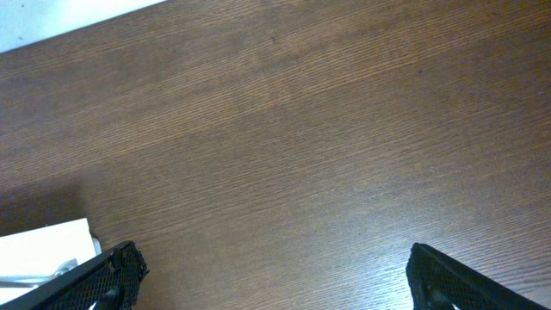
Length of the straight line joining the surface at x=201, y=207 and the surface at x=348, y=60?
22.7 centimetres or so.
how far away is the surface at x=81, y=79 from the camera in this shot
Around 31.7 centimetres.
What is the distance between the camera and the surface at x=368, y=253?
Roughly 29.7 centimetres.
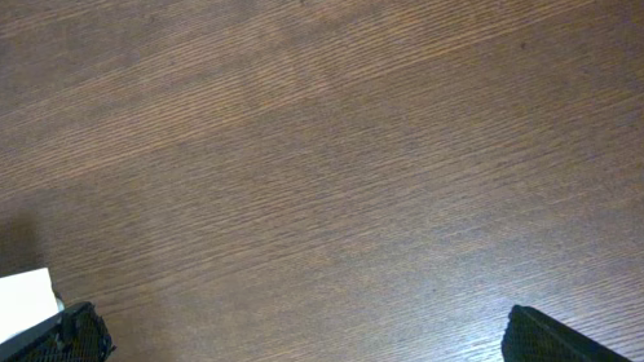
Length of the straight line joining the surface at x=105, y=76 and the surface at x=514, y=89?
30.0 centimetres or so.
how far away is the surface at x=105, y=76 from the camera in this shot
Around 30.5 centimetres.
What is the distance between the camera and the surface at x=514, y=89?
Roughly 30.4 centimetres.
